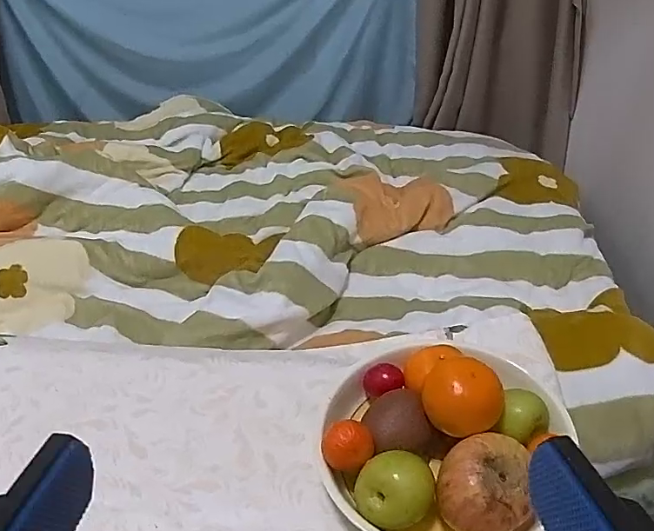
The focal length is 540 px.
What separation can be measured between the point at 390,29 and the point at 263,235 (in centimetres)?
89.2

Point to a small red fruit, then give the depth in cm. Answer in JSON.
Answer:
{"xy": [382, 380], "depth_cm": 40.5}

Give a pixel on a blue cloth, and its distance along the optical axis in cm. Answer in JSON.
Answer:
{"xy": [202, 22], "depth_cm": 143.9}

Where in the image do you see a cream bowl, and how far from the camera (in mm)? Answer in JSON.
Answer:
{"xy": [554, 395], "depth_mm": 392}

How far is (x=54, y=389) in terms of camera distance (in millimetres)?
430

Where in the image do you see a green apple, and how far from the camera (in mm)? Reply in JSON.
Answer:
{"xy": [395, 488], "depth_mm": 311}

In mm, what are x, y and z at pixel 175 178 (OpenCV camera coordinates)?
(-331, -193, 1129)

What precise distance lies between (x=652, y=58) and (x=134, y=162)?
3.729 ft

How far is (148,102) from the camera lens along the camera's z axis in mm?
1571

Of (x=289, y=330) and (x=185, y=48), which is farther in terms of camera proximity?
(x=185, y=48)

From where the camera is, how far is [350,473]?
1.167ft

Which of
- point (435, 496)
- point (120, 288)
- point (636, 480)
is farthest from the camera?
point (120, 288)

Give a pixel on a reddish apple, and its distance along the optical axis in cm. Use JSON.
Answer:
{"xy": [484, 495], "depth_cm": 29.3}

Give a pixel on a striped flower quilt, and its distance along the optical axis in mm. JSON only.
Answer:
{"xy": [176, 239], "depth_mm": 866}

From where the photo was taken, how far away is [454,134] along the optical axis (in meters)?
1.36

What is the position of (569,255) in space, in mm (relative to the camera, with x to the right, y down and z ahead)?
(435, -23, 889)

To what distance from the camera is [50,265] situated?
825 millimetres

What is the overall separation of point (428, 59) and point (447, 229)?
2.140 ft

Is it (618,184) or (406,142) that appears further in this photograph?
(406,142)

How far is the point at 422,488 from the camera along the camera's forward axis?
0.31 meters

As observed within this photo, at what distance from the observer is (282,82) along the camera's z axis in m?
1.56

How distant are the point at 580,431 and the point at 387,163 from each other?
76.7 cm

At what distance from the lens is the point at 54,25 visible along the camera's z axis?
4.579ft
